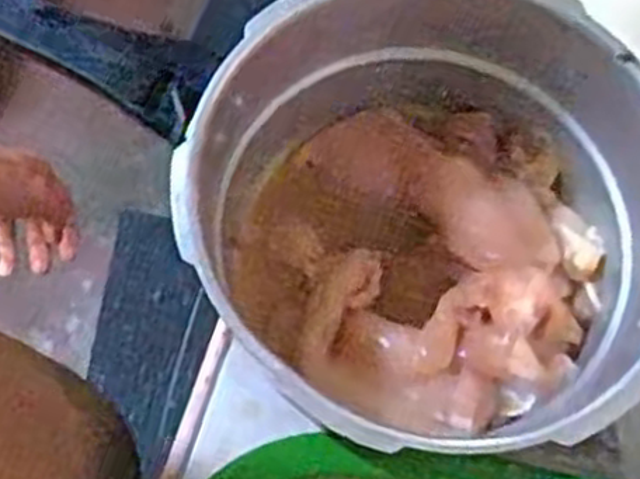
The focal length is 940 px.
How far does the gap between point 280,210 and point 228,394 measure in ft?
0.34

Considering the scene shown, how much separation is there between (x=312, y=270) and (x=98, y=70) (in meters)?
0.16

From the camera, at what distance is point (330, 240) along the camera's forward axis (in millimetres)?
522

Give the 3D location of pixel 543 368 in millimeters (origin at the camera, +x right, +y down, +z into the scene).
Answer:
(105, 60, 460)

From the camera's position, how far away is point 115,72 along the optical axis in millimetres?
433

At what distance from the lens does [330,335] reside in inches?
19.37

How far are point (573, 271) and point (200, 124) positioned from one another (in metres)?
0.20

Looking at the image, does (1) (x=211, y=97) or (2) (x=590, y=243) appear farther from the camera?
(2) (x=590, y=243)

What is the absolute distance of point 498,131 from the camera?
52.3cm

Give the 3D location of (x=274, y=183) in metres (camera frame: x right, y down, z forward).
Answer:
(-0.026, -0.032, 0.534)

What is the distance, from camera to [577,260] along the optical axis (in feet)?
1.58

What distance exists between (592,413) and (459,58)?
19.7 centimetres

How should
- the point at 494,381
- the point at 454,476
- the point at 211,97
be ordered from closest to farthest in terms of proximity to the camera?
the point at 454,476 < the point at 211,97 < the point at 494,381

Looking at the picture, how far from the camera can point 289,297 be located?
51.5 centimetres

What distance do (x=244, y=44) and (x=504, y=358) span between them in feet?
0.63

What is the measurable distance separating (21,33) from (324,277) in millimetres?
202

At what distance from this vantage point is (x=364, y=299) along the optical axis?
0.50m

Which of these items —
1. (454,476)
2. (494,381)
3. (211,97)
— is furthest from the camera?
(494,381)

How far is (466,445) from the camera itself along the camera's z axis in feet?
1.22

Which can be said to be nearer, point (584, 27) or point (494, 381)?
point (584, 27)

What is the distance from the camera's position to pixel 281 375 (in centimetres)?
38.3

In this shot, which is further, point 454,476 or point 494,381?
point 494,381

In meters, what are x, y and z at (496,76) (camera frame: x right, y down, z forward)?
(0.090, -0.084, 0.486)
